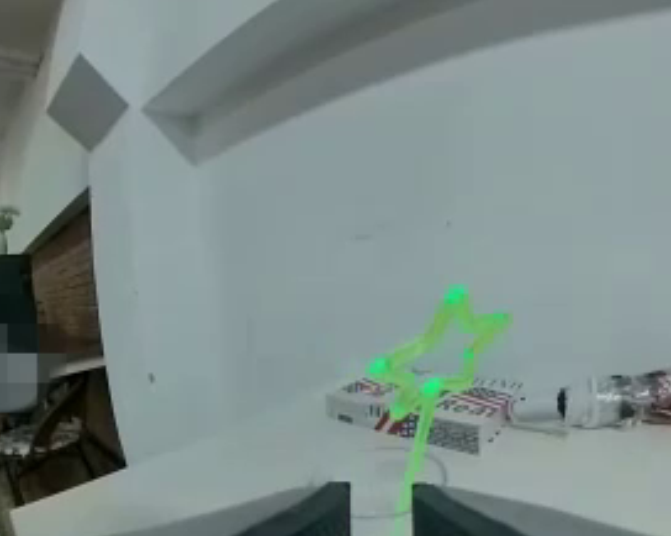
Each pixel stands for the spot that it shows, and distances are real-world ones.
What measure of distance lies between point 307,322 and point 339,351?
0.105 m

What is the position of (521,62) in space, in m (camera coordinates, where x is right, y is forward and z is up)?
(0.290, 0.522, 0.337)

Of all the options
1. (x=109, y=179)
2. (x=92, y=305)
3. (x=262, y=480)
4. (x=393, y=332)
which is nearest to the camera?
(x=262, y=480)

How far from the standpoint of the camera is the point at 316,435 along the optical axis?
19.20 inches

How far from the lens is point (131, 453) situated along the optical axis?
112.6cm

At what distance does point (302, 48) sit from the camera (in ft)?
2.661

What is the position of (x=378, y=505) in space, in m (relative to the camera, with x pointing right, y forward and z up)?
(0.038, 0.316, -0.229)

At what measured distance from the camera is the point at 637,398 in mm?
348

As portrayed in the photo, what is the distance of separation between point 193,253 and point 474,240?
0.805 metres

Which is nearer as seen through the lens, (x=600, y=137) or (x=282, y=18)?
(x=600, y=137)

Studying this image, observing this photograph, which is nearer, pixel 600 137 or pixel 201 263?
pixel 600 137

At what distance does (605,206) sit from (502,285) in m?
0.197

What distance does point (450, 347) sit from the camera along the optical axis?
1.995ft

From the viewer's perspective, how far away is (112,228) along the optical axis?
1057 mm

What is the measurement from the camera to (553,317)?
50.0 cm

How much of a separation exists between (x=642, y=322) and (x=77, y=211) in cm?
229.2

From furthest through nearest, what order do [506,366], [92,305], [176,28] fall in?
[92,305]
[176,28]
[506,366]

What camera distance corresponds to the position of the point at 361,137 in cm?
72.1

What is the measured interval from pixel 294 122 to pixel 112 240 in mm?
668

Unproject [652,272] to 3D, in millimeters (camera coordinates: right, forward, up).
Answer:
(436, 410, 3)

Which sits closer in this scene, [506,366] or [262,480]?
[262,480]

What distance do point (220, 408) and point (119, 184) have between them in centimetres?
72.1

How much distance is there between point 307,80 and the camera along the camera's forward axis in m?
0.813
